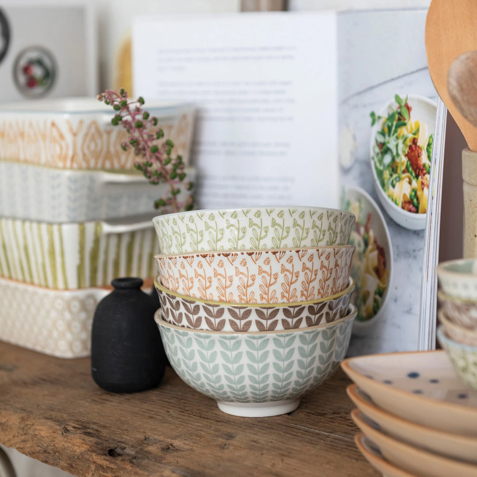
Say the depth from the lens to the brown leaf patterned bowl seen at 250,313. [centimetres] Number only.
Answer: 55.8
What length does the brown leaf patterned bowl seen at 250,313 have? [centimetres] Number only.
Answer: 10.9
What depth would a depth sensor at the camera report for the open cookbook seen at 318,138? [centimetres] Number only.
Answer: 71.0
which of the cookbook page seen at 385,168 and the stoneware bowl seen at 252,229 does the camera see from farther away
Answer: cookbook page
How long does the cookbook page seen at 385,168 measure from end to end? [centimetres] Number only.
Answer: 23.6
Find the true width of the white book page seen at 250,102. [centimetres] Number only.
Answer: 19.9
